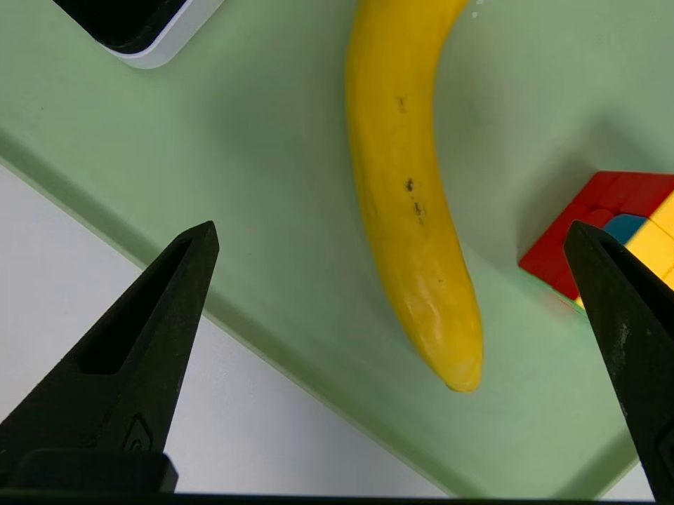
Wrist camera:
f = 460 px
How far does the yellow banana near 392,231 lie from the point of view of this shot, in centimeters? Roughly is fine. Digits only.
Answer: 17
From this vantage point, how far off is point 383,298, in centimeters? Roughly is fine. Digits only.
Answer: 21
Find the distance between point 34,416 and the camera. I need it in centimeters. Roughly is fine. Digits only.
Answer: 6
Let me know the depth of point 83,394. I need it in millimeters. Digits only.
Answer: 68
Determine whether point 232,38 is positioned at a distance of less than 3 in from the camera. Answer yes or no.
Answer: no
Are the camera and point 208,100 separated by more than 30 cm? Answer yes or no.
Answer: no
